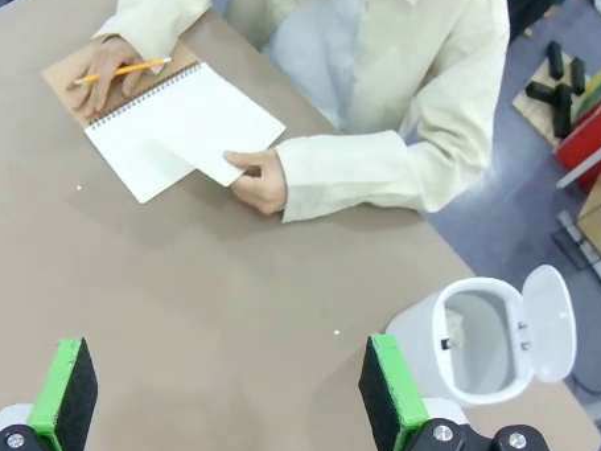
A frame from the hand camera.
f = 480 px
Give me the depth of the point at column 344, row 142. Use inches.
23.5 in

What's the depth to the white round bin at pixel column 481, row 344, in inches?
22.0 in

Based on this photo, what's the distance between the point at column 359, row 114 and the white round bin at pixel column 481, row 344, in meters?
0.361 m

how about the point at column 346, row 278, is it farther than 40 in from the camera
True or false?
false

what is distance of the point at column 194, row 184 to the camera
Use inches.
23.8 in

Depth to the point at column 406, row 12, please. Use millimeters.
553 mm

